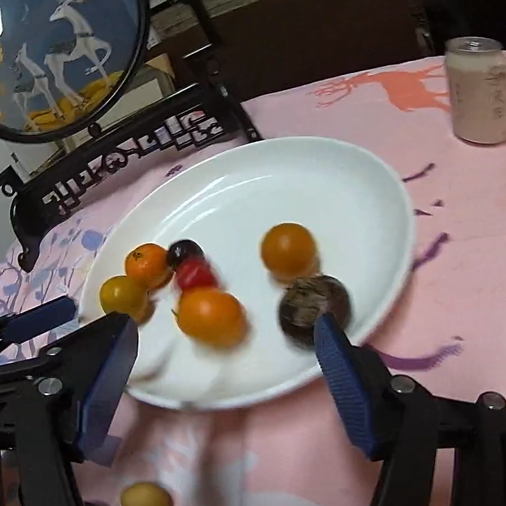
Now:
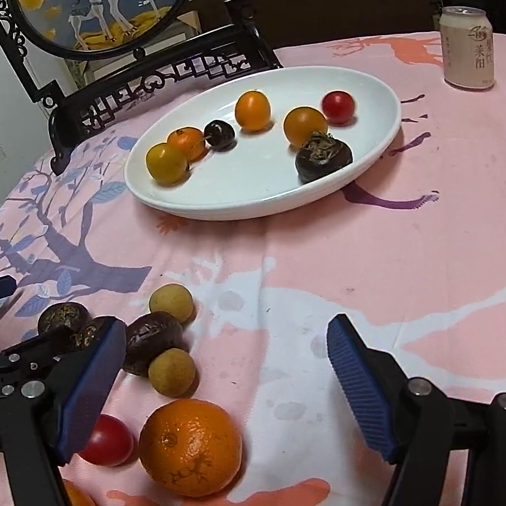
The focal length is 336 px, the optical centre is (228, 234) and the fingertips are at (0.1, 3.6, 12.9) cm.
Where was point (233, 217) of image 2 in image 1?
[202, 407]
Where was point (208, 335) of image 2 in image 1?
out of view
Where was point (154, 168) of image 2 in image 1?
[110, 306]
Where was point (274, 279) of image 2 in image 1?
[257, 482]
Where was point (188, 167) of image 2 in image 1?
[150, 301]
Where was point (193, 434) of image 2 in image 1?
out of view
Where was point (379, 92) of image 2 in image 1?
[381, 180]
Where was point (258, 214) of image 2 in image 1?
[235, 407]
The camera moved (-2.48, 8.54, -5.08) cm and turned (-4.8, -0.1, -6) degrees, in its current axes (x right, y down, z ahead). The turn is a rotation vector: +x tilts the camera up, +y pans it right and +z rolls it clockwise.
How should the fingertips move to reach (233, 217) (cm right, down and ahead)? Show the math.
Match in image 1: (202, 407)
Lens distortion: too large to triangulate
Depth by eye ≈ 21.7 cm
Right of the camera = (x - centre x) × depth / focal length = (233 - 228) × 21.7 / 336 = 0.3 cm
Down from the camera = (y - centre y) × depth / focal length = (217 - 234) × 21.7 / 336 = -1.1 cm
From the fingertips = (right, down, depth) - fingertips = (0.3, -1.1, 21.7) - (0.1, 3.6, 12.9) = (0.2, -4.7, 8.8) cm
Between the fingers? no
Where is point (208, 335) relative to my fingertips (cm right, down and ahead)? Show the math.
Match in image 1: out of view, so can't triangulate
Depth by eye ≈ 18.5 cm
Right of the camera ≈ -1.2 cm
Down from the camera ≈ 5.7 cm
From the fingertips = (right, down, depth) - fingertips = (-1.2, 5.7, 18.5) - (0.1, 3.6, 12.9) = (-1.3, 2.1, 5.6) cm
Between the fingers? no
